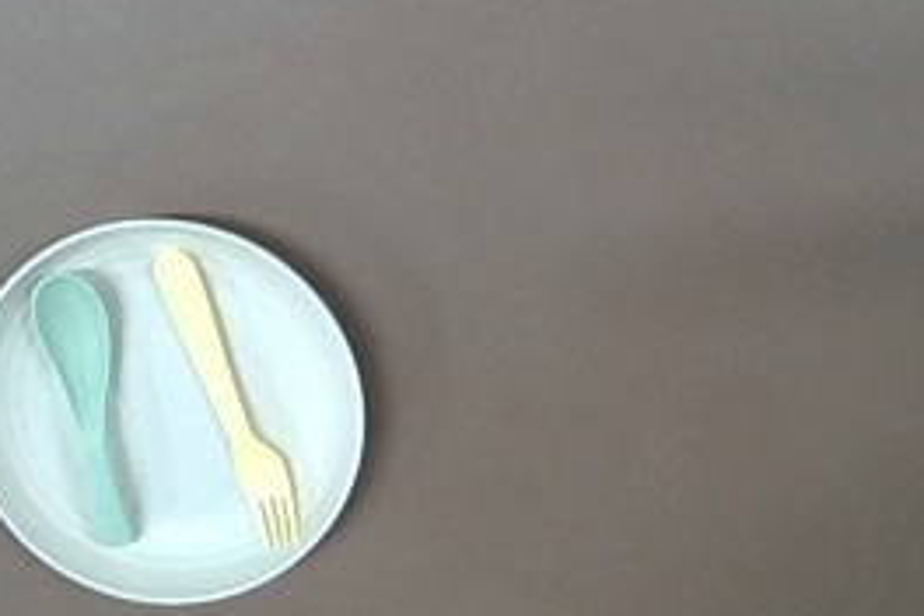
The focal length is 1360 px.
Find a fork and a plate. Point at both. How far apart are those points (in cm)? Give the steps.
Fork: pixel (222, 393), depth ≈ 67.7 cm
Plate: pixel (166, 551), depth ≈ 69.8 cm
Offset across the image ≈ 9.1 cm
Depth offset = 69.8 − 67.7 = 2.1 cm
Straight-line distance = √(offset across the image² + depth offset²) = √(9.1² + 2.1²) = 9.3 cm
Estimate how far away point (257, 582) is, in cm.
68.2
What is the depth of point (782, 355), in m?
0.68
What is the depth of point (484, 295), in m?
0.68
